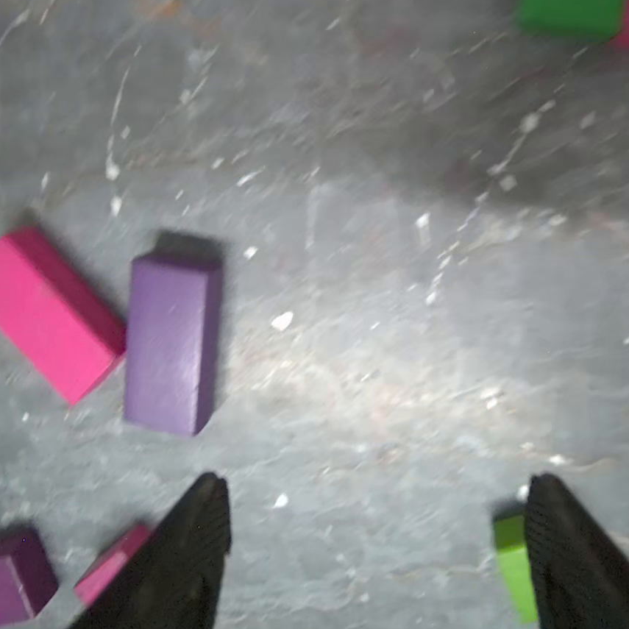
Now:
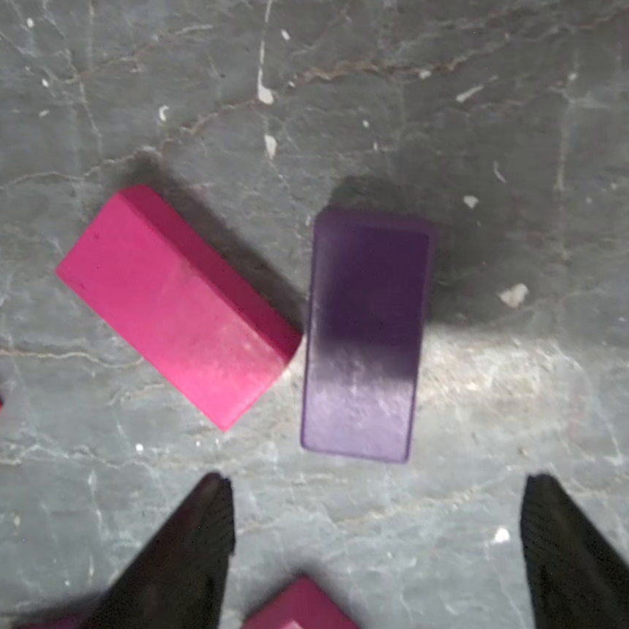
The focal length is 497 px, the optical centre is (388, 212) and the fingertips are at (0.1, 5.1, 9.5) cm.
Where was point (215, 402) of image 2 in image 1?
[69, 386]
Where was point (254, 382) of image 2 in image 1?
[94, 374]
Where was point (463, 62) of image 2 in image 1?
[242, 157]
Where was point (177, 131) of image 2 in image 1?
[54, 192]
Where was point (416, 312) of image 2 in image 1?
[197, 330]
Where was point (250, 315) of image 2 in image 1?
[92, 325]
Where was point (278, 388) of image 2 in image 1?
[116, 379]
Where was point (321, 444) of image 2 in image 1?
[139, 422]
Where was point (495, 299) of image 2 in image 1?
[269, 323]
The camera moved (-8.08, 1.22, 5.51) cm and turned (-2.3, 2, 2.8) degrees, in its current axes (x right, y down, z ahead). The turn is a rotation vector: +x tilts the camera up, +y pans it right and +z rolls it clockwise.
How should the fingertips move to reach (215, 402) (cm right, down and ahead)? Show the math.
In image 1: (69, 386)
Lens distortion: small
Without the rotation = (69, 386) rotated by (2.3, -2, -2.8) degrees = (57, 383)
Parallax in x = 57 − 215 = -158 px
Pixels from centre = 57 − 388 = -331 px
Depth = (focal length × move right − pixels from centre × move ahead) ÷ parallax = (497 × (-8.08) − (-331) × 5.51) ÷ (-158) = (-4015.76 − (-1823.81)) ÷ (-158) = -2191.95 ÷ (-158) = 13.9 cm
Right of the camera ≈ -4.8 cm
Down from the camera ≈ 4.9 cm
Offset = (right, down, depth) − fingertips = (-4.8, 4.9, 13.9) − (0.1, 5.1, 9.5) = (-4.9, -0.2, 4.4) cm
Would the fingertips close on that exact spot? no
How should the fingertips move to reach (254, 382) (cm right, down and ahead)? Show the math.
In image 1: (94, 374)
Lens distortion: small
Without the rotation = (94, 374) rotated by (2.3, -2, -2.8) degrees = (82, 370)
Parallax in x = 82 − 254 = -172 px
Pixels from centre = 82 − 388 = -306 px
Depth = (focal length × move right − pixels from centre × move ahead) ÷ parallax = (497 × (-8.08) − (-306) × 5.51) ÷ (-172) = (-4015.76 − (-1686.06)) ÷ (-172) = -2329.7 ÷ (-172) = 13.5 cm
Right of the camera ≈ -3.6 cm
Down from the camera ≈ 4.3 cm
Offset = (right, down, depth) − fingertips = (-3.6, 4.3, 13.5) − (0.1, 5.1, 9.5) = (-3.7, -0.8, 4.0) cm
Would the fingertips close on that exact spot? no
